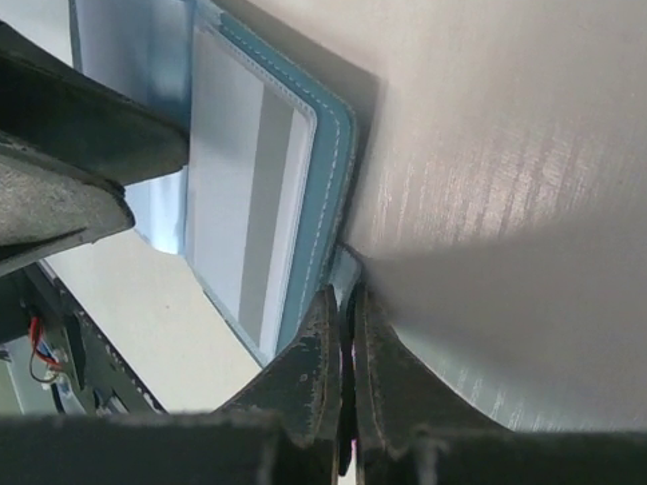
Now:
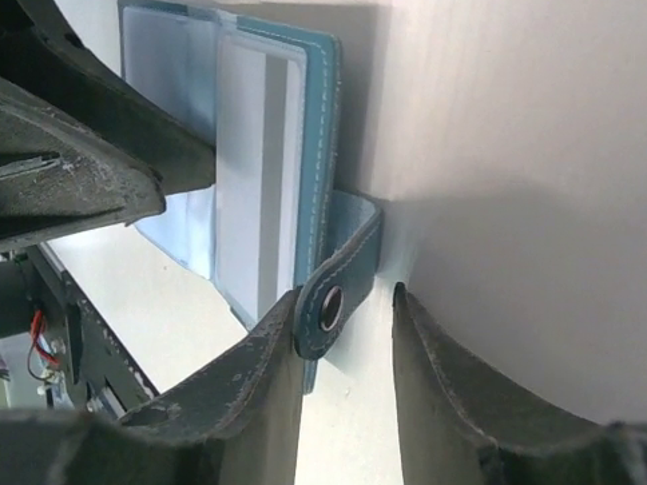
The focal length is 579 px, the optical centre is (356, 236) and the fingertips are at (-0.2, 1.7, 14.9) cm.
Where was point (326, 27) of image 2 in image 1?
[339, 89]
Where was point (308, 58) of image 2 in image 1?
[318, 122]
